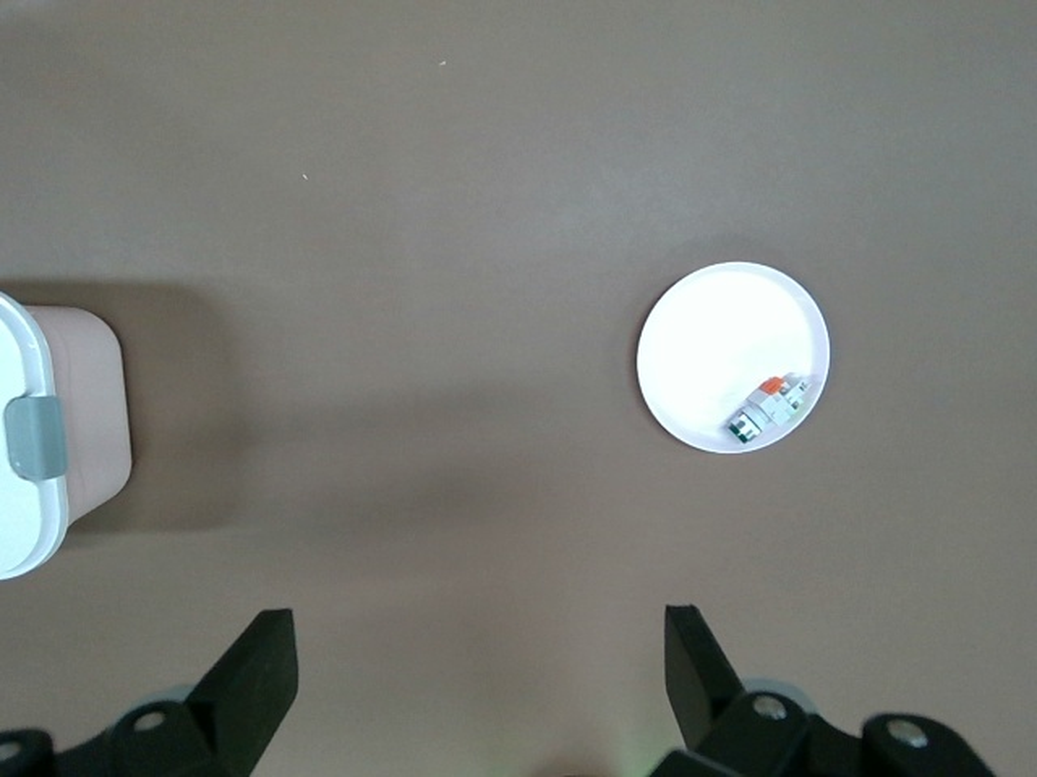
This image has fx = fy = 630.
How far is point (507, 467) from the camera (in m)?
0.637
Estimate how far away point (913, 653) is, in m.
0.665
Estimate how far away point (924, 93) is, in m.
0.575
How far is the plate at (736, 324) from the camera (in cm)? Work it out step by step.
Real size ≈ 18.5 cm
Edges: (637, 357), (828, 357)
Apparent size = 828 − 637 = 191 px
Depth = focal length × real size / apparent size = 630 × 18.5 / 191 = 61.0 cm
